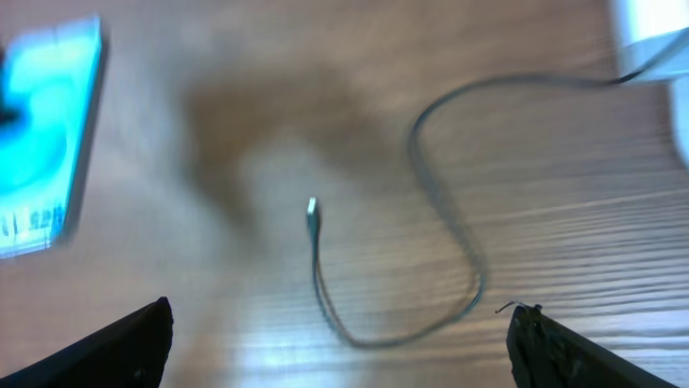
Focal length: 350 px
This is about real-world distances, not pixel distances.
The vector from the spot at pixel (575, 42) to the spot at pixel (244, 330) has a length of 44.6 centimetres.
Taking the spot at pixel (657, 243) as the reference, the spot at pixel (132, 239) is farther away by 14.2 centimetres.
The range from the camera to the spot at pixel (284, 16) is 36.0 centimetres.
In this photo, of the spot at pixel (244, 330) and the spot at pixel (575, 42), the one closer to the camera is the spot at pixel (575, 42).
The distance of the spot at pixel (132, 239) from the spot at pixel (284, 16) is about 32.8 centimetres.
